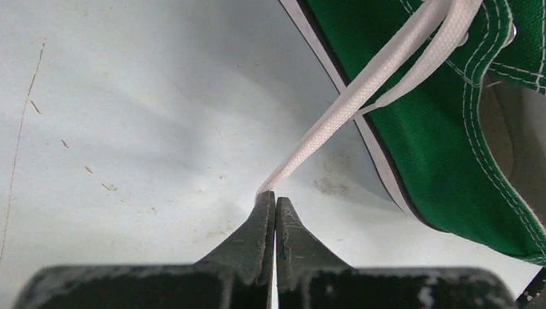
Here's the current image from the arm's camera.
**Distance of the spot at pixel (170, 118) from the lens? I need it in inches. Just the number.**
6

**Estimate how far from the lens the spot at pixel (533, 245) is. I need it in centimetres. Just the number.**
13

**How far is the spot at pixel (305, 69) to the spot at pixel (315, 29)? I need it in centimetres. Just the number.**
3

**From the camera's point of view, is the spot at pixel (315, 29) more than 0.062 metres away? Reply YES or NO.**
YES

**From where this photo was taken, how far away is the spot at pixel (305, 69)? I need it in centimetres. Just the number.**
16

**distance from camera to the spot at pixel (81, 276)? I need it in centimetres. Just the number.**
3

